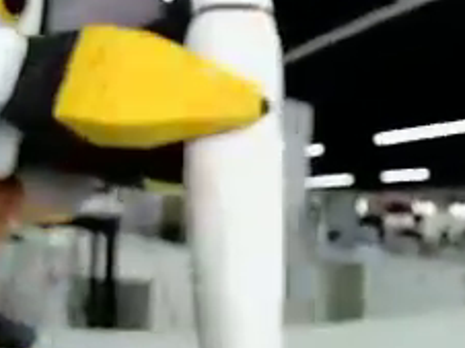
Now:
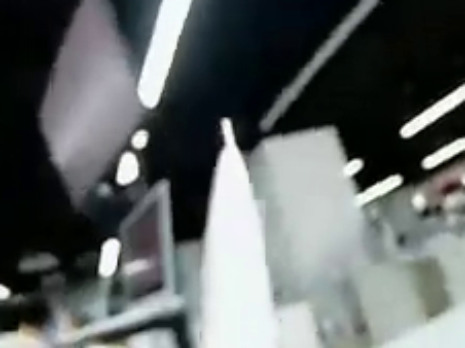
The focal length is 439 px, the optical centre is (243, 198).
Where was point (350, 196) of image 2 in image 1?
[301, 176]
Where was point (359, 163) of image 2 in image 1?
[320, 149]
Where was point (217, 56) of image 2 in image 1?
out of view
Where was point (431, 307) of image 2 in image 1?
[334, 310]
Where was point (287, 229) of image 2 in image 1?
hidden
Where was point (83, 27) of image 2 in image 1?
out of view
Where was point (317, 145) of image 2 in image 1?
[291, 115]
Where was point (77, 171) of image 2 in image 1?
hidden
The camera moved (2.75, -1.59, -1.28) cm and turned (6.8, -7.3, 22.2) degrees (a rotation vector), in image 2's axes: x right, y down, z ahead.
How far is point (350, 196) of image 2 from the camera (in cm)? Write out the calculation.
In image 1: (301, 176)
Lens distortion: small
Without the rotation = (301, 176) rotated by (-6.8, 7.3, -22.2) degrees = (355, 195)
Disparity in x = 355 − 350 = 5 px, too small to triangulate
Estimated depth ≈ 490.5 cm
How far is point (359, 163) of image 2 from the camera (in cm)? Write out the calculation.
In image 1: (320, 149)
Lens distortion: small
Without the rotation = (320, 149) rotated by (-6.8, 7.3, -22.2) degrees = (362, 163)
Disparity in x = 362 − 359 = 3 px, too small to triangulate
Estimated depth ≈ 582.7 cm
